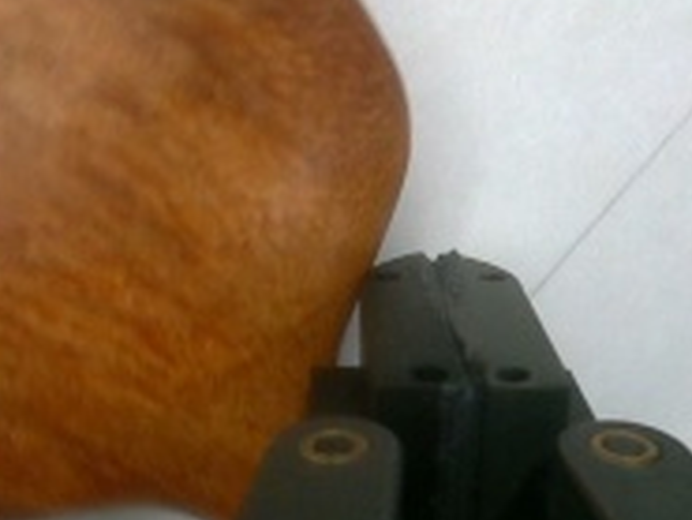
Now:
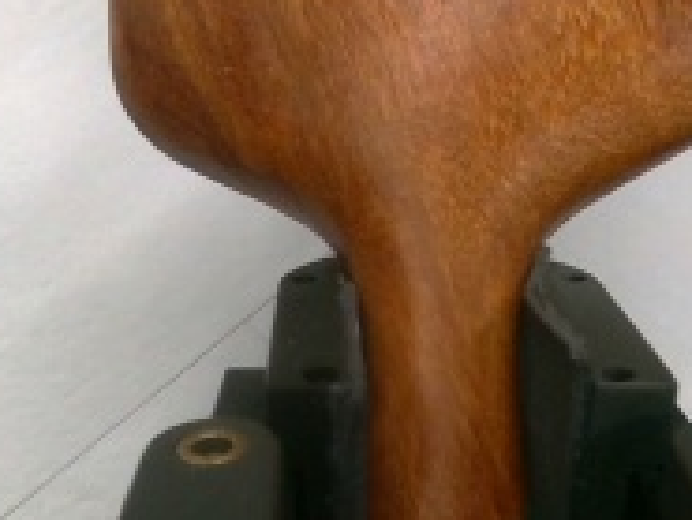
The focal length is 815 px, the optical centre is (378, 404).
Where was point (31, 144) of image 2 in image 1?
out of view
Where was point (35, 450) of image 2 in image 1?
out of view
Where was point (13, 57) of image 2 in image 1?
out of view
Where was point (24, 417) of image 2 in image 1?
out of view
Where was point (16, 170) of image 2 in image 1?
out of view
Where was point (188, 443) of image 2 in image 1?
on the gripper
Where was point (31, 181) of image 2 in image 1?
out of view
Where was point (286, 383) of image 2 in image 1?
on the gripper
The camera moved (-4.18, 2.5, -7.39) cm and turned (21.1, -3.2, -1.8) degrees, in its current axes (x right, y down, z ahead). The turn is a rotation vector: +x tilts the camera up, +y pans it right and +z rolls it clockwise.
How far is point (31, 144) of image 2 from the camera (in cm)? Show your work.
Same point in image 1: out of view, so can't triangulate
Depth by eye ≈ 21.2 cm
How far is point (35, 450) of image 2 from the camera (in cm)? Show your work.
Same point in image 1: out of view, so can't triangulate
Depth by eye ≈ 18.2 cm
